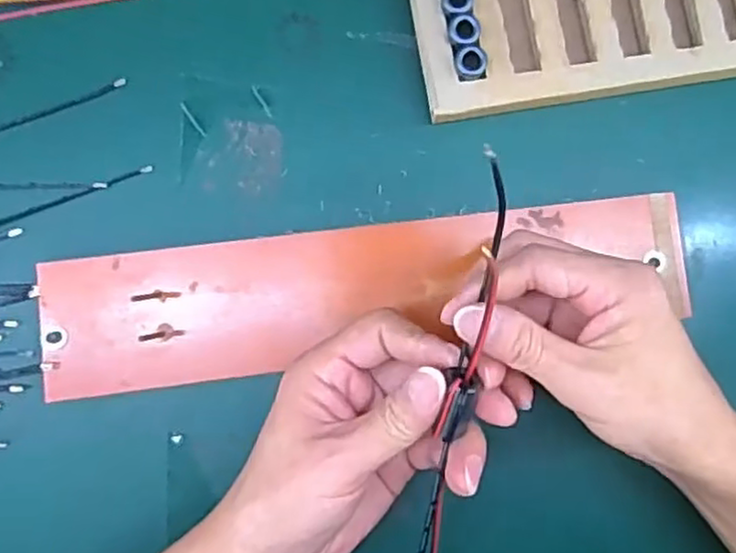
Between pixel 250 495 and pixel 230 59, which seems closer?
pixel 250 495

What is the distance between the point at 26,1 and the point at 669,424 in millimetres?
396

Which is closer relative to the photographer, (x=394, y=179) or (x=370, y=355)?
(x=370, y=355)

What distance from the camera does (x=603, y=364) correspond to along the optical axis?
0.935 ft

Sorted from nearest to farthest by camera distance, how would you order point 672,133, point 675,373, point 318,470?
point 675,373 → point 318,470 → point 672,133

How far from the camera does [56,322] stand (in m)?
0.385

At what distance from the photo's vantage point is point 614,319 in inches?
11.20

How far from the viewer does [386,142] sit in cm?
38.8

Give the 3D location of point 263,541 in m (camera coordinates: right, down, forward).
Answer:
(-0.042, 0.113, 0.322)

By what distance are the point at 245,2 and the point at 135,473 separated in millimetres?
262

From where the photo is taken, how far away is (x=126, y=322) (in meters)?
0.381

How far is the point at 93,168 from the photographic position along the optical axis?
0.393 meters

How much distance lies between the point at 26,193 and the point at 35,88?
0.189ft

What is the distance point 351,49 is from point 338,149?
0.193 feet

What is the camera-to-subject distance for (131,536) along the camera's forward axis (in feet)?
1.295

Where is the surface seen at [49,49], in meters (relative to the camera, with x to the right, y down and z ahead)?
(-0.170, -0.126, 0.396)

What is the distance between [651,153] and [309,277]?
20.7cm

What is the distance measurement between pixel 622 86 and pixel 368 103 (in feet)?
0.471

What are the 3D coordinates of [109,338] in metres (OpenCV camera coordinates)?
(-0.128, 0.029, 0.382)

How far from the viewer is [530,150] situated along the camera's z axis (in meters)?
0.383

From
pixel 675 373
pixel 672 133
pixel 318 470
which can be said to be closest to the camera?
pixel 675 373

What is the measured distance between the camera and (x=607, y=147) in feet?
1.247
